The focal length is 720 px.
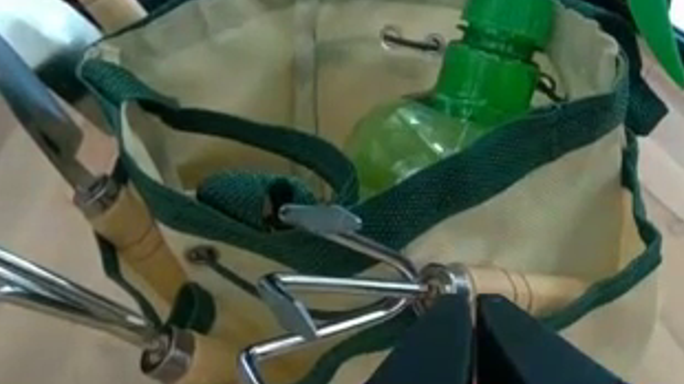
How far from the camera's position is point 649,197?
0.424 m

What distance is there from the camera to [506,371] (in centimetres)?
7.9

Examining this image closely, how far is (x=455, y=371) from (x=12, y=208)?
1.374 ft

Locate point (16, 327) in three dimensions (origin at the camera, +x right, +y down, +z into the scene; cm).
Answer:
(-15.1, 6.4, 35.0)

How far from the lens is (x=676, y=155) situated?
1.534 ft

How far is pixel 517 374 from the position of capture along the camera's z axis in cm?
7.5

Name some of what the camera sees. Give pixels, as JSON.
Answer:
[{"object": "green spray bottle", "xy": [477, 80]}]

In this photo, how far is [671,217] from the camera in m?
0.405

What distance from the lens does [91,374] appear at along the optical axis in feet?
1.055

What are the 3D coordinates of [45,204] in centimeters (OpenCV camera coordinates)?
(-17.4, 0.8, 44.5)

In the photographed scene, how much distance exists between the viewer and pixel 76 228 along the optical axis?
422mm

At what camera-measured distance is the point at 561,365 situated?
0.248 ft
